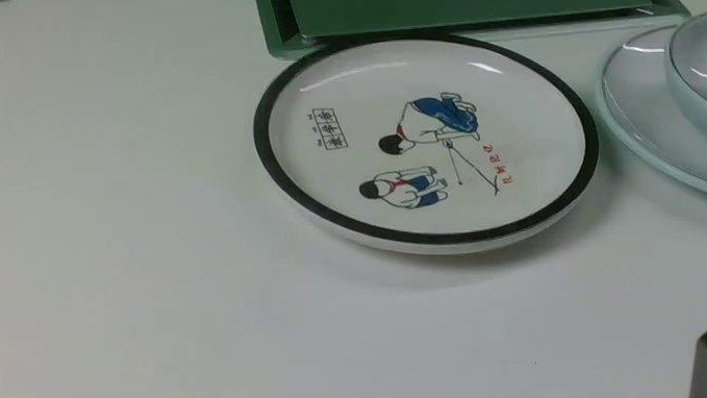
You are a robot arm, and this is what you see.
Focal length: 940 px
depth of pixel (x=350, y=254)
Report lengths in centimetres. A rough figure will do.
47 centimetres

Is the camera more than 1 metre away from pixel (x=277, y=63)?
no

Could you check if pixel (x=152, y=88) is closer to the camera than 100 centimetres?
yes

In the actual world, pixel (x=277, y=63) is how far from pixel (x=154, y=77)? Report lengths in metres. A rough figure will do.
0.08 metres

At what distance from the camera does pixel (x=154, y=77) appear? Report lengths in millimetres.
584 millimetres

